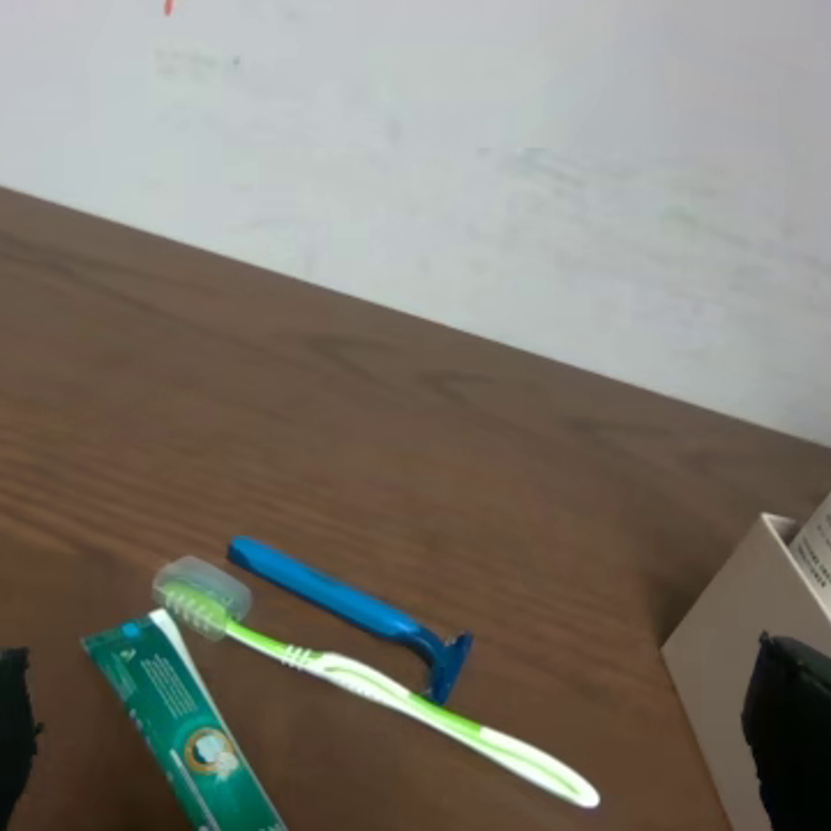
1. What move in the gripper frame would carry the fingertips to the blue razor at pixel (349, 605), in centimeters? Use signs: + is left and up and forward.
(1.0, -14.0, 18.0)
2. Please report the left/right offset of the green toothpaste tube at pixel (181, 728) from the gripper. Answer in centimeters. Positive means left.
6.3
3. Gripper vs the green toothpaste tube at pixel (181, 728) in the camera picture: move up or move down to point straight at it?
down
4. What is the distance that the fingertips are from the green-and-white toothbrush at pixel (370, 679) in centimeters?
20.9
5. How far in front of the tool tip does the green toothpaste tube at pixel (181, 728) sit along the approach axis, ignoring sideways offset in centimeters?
10.5
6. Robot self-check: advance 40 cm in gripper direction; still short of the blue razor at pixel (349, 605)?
No
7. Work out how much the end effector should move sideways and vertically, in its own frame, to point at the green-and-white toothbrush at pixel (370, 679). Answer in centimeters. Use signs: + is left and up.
(0.1, -14.8)
